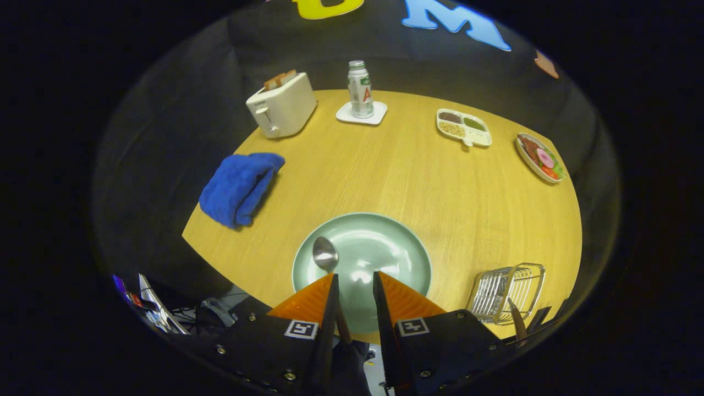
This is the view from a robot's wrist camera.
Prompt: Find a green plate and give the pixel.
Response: (385, 247)

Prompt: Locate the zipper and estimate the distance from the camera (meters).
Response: I don't see the zipper anywhere in the frame.

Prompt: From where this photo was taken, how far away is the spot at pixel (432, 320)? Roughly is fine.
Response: 0.06 metres

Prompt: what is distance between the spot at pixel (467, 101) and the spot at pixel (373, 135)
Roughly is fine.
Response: 0.43 metres

